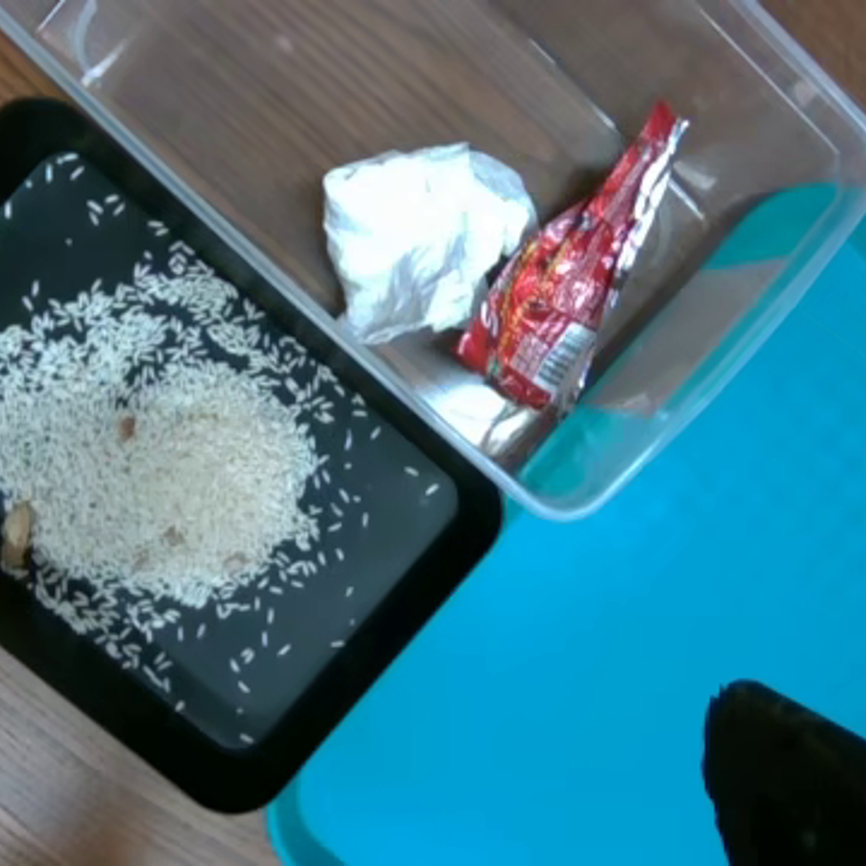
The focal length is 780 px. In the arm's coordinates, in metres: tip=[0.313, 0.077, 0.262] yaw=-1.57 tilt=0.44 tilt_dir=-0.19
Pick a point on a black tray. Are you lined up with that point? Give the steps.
Black tray: pixel (229, 746)
Going straight down, the gripper lands at: (283, 495)
Gap right in the picture ≈ -0.024 m
Gap up in the picture ≈ -0.119 m
Picture right, in the arm's axes = (cos(yaw), sin(yaw)) = (cos(-1.57), sin(-1.57)) = (0.001, -1.000)
Picture up, in the arm's axes = (-sin(yaw), cos(yaw)) = (1.000, 0.001)
Move = gap right × picture right + gap up × picture up = -0.024 × (0.001, -1.000) + (-0.119) × (1.000, 0.001) = (-0.119, 0.024) m
Target = tip + move = (0.313, 0.077) + (-0.119, 0.024) = (0.194, 0.101) m
Length of the move = √((-0.119)² + 0.024²) = 0.121 m
Lined up (within 0.02 m)? 0.121 ≥ 0.02, so no
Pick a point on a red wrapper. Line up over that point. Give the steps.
Red wrapper: pixel (530, 337)
Going straight down, the gripper lands at: (283, 495)
Gap right in the picture ≈ 0.106 m
Gap up in the picture ≈ 0.072 m
Picture right, in the arm's axes = (cos(yaw), sin(yaw)) = (cos(-1.57), sin(-1.57)) = (0.001, -1.000)
Picture up, in the arm's axes = (-sin(yaw), cos(yaw)) = (1.000, 0.001)
Move = gap right × picture right + gap up × picture up = 0.106 × (0.001, -1.000) + 0.072 × (1.000, 0.001) = (0.072, -0.106) m
Target = tip + move = (0.313, 0.077) + (0.072, -0.106) = (0.385, -0.029) m
Length of the move = √(0.072² + (-0.106)²) = 0.128 m
Lined up before the move (within 0.02 m)? 0.128 ≥ 0.02, so no
